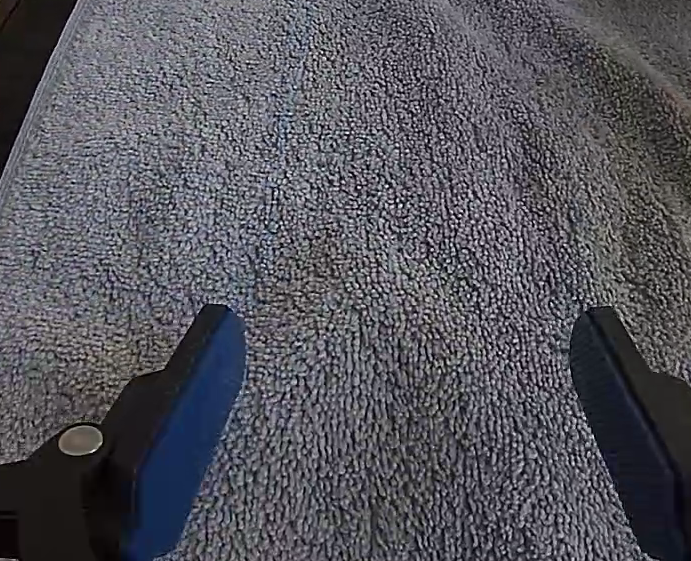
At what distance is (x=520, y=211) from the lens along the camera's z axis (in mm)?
165

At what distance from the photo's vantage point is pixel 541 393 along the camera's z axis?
0.139 meters

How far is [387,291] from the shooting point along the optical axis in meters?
0.150

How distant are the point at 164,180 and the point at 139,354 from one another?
0.167 feet

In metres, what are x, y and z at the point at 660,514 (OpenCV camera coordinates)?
(0.041, 0.034, 0.073)

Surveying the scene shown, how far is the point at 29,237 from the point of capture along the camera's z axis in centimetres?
15.2

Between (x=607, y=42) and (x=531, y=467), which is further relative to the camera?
(x=607, y=42)

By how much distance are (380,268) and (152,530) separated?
0.092 meters

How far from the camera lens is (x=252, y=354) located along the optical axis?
14.1 cm

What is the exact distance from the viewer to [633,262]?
0.159m

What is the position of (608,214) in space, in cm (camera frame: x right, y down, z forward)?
(7.6, -1.7, 16.6)

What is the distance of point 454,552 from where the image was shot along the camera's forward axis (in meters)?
0.121

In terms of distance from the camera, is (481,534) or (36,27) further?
(36,27)

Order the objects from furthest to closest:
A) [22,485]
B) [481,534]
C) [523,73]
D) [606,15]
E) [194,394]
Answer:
[606,15]
[523,73]
[481,534]
[194,394]
[22,485]

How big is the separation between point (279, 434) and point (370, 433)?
20mm

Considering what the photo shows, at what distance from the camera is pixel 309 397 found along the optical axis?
13.6 cm

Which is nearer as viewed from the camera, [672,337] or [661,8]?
[672,337]

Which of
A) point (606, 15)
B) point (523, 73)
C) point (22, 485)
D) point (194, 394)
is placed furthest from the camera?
point (606, 15)

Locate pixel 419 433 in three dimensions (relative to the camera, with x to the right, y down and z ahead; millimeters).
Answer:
(16, 34, 134)

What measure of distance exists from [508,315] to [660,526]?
8.1 cm

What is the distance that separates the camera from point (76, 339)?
0.456 feet

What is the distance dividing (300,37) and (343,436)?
0.433 ft
